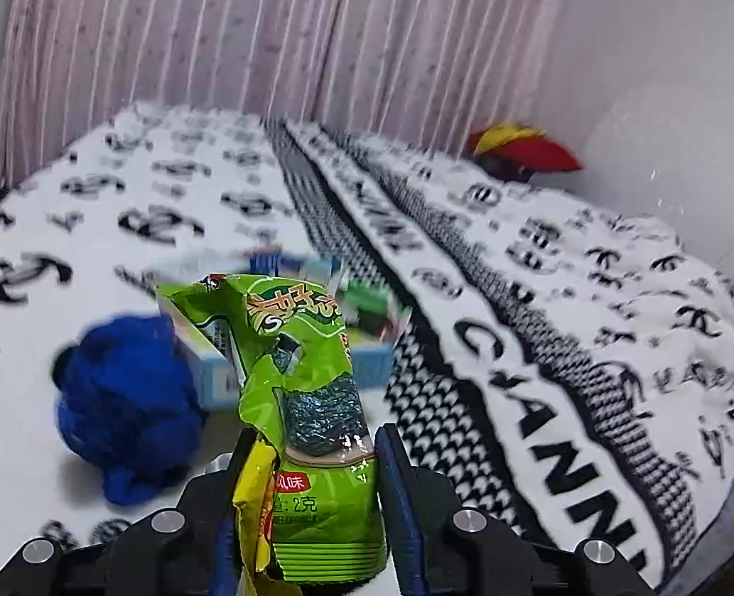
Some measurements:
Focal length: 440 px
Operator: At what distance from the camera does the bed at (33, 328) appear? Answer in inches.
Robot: Roughly 11.3 inches
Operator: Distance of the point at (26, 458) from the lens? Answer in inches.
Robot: Roughly 7.6 inches
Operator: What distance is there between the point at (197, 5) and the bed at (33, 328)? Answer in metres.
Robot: Roughly 2.101 metres
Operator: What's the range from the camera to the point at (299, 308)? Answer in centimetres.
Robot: Roughly 15.3 centimetres
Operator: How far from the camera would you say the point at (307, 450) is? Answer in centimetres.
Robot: Roughly 10.8 centimetres
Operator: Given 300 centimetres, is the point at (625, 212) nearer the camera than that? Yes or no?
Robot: Yes
